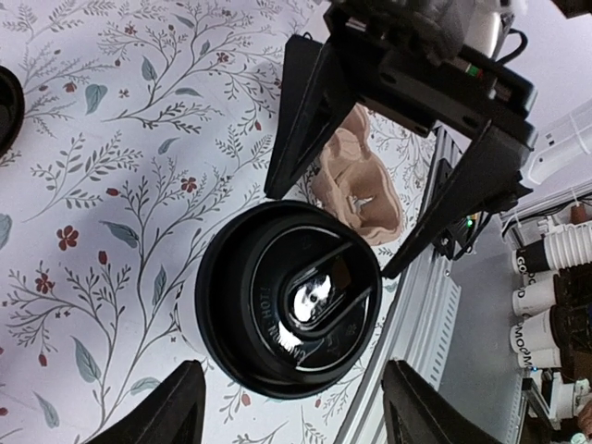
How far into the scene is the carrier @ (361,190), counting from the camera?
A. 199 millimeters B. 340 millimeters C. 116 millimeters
B.
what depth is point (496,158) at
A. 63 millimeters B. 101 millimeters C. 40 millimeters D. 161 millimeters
B.
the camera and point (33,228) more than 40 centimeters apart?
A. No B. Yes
A.
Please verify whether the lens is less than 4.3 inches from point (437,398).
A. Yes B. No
A.
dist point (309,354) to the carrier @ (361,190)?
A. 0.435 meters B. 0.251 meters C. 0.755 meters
B.
